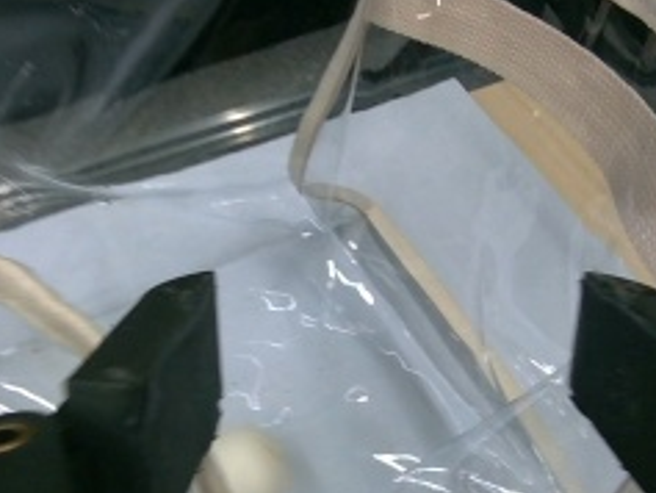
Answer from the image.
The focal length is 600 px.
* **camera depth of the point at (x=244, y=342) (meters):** 0.304
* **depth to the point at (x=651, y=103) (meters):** 0.171
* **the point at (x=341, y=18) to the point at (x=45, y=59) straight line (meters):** 0.116
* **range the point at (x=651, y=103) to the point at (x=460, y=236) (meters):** 0.176
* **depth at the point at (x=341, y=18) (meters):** 0.250
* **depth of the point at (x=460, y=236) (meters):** 0.342
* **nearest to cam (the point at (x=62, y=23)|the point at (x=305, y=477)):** point at (x=62, y=23)
